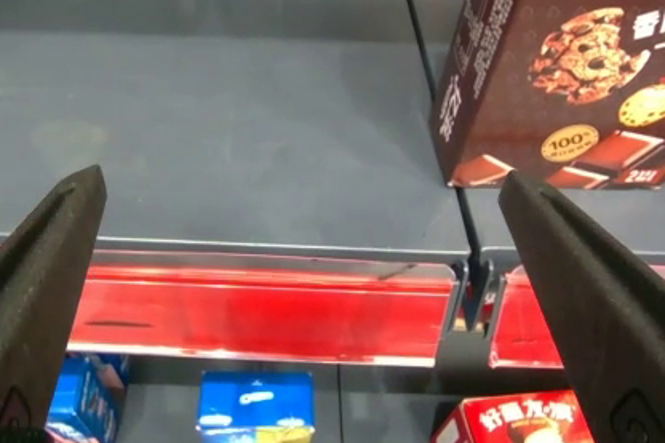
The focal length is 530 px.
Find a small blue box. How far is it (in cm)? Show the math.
Location: (258, 418)
Edge pixels: (197, 419), (314, 419)
Size in the image = 314 - 197 = 117 px
Physical size: about 9.8 cm
Distance = focal length * physical size / size in the image = 530 * 9.8 / 117 = 44.4 cm
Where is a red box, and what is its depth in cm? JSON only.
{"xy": [512, 442], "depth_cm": 43.4}
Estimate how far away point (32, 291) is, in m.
0.09
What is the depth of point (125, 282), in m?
0.20
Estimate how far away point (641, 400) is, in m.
0.08
